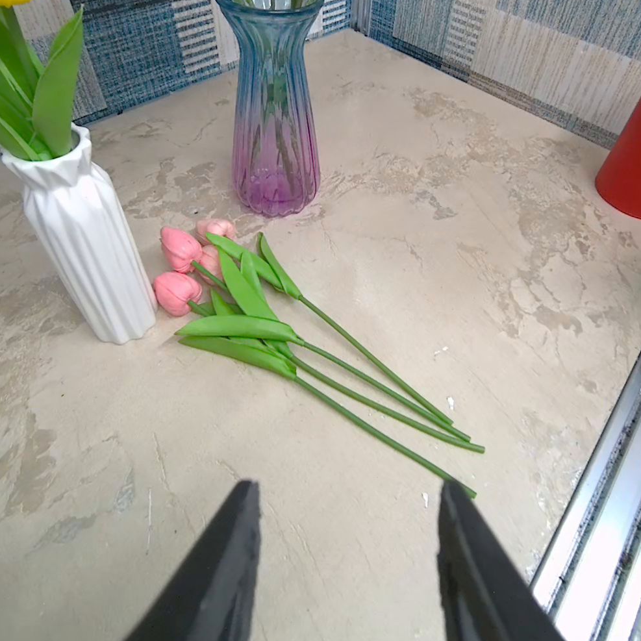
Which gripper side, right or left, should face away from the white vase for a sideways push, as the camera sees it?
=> right
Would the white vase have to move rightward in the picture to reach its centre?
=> yes
